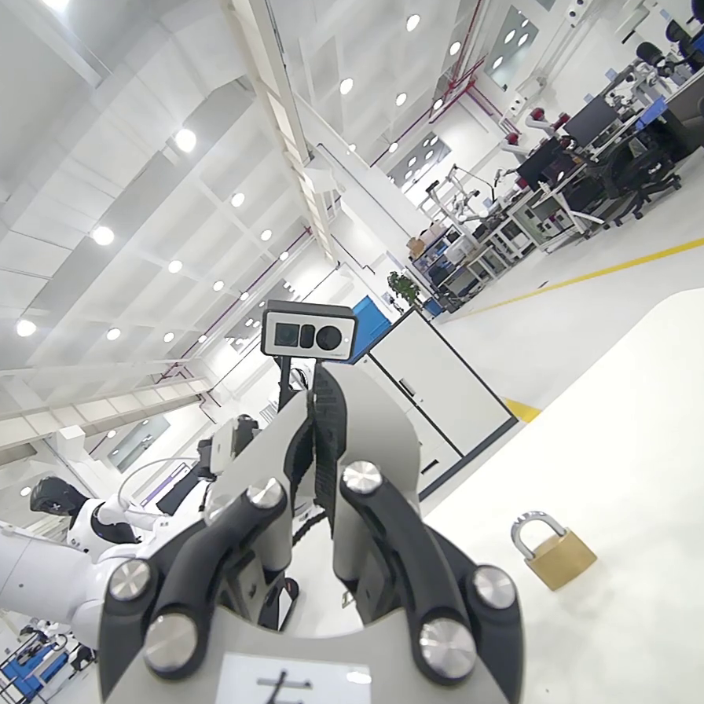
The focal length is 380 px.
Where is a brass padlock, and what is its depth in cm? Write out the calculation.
Pixel: (561, 559)
Edges: (529, 565), (568, 529)
Apparent size = √((568 - 529)² + (565 - 529)²) = 53 px
Physical size ≈ 4.2 cm
Depth = focal length × physical size / apparent size = 380 × 4.2 / 53 = 30.1 cm
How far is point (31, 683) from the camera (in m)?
4.488
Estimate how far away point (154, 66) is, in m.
2.815
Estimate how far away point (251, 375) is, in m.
6.047
